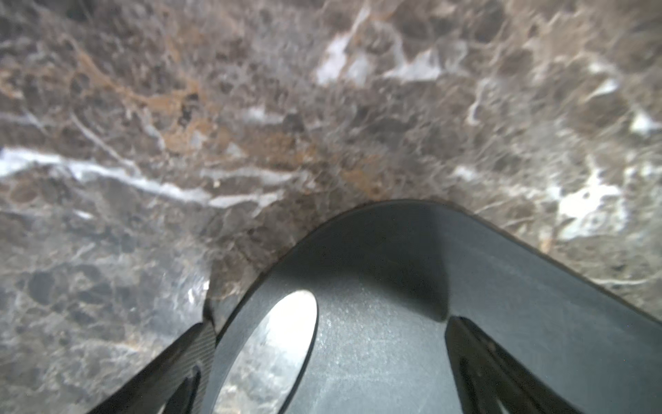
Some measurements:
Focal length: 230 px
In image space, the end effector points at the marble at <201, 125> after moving up.
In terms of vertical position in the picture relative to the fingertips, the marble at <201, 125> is further up.
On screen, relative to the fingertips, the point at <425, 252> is higher.
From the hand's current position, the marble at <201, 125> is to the left.
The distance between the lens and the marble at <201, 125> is 8.1 centimeters.
